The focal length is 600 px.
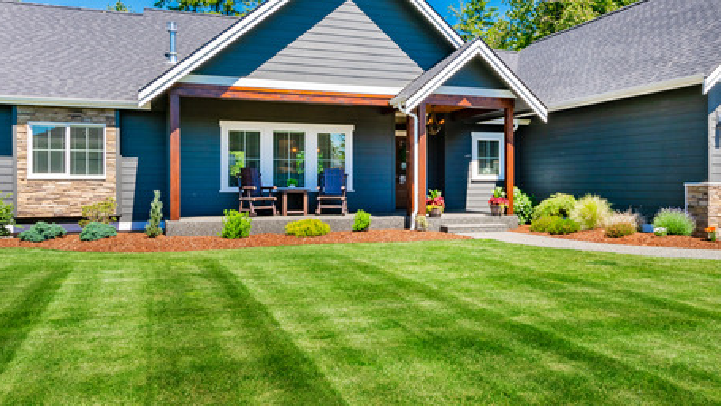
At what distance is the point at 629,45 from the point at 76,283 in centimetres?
1469

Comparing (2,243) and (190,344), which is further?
(2,243)

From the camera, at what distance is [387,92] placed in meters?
14.7

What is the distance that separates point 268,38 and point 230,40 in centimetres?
121

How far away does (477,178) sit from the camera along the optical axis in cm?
1773

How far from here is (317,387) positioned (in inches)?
155

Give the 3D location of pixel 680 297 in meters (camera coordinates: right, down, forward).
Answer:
(3.52, 1.04, 6.33)

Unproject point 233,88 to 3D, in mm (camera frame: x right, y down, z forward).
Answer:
(-2801, -2571, 13724)

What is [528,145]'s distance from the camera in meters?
18.6

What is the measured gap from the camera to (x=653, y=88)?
1316 centimetres

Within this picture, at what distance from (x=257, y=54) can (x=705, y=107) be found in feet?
32.9

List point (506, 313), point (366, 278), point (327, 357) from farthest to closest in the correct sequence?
1. point (366, 278)
2. point (506, 313)
3. point (327, 357)

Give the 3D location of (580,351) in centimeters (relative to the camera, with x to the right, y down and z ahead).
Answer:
(172, 115, 454)

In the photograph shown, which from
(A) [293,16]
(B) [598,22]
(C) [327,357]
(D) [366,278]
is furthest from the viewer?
(B) [598,22]

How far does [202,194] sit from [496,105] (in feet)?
24.5

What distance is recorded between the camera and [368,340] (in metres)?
4.99

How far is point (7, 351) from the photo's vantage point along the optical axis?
4.88 m

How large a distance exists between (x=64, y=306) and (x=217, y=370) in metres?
2.78

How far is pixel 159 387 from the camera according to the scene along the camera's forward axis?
4035 millimetres

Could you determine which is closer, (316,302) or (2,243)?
(316,302)

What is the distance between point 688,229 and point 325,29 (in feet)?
30.8

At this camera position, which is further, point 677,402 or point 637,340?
point 637,340

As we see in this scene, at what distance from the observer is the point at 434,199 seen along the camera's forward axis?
14.2m
